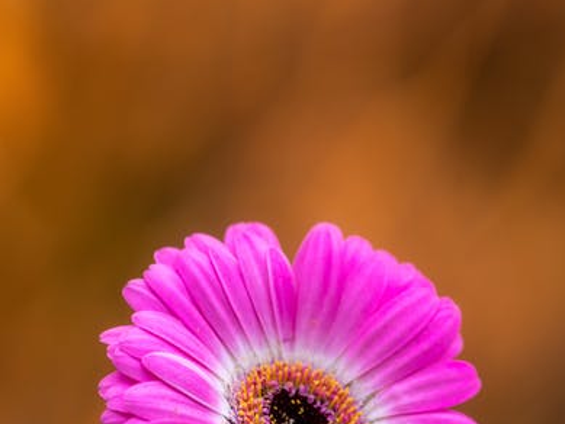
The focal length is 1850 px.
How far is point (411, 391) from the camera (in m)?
0.367
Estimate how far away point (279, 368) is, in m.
0.381
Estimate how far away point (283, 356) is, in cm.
38.2
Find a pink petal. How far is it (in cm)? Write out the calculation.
Location: (318, 282)
Edges: (311, 344), (326, 224)
Apparent span = sqrt((326 - 311)**2 + (344 - 224)**2) = 121 px
Real span ~ 2.4 cm
Distance = focal length * real span / apparent span = 1850 * 2.4 / 121 = 36.7 cm
